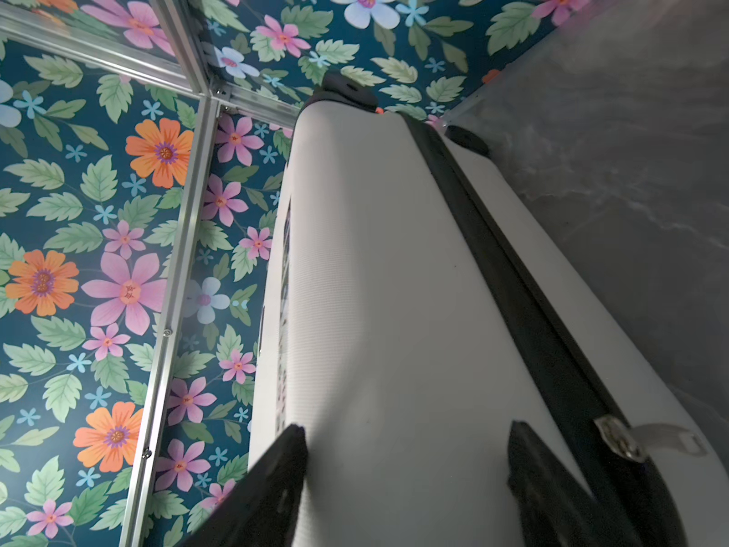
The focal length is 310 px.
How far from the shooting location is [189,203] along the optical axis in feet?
2.067

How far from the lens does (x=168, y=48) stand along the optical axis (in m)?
0.542

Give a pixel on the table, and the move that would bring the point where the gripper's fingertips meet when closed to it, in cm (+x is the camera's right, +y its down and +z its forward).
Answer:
(682, 237), offset (18.7, -6.9, 7.1)

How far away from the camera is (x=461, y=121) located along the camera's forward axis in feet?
1.471

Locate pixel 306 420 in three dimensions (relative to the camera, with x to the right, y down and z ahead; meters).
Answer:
(-0.016, 0.041, 0.095)

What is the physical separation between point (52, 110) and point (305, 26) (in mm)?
483

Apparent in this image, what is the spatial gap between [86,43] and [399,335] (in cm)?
75.3

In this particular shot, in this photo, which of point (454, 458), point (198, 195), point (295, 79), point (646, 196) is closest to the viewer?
point (454, 458)

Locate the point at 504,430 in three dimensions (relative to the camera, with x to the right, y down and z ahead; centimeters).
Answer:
(4.3, 4.5, 8.9)

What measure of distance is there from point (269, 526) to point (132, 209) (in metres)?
0.704

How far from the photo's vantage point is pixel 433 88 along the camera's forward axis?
45.6 centimetres

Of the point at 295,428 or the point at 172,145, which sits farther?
the point at 172,145

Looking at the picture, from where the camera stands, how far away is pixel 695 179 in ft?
0.531

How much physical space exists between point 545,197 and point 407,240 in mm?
209

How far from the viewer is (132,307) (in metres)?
0.646

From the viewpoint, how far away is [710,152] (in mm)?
156

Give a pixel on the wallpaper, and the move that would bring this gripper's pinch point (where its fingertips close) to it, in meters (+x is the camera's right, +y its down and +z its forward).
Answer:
(67,237), offset (-0.525, -0.108, 0.514)

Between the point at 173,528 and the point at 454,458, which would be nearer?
the point at 454,458

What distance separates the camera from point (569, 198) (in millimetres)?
247
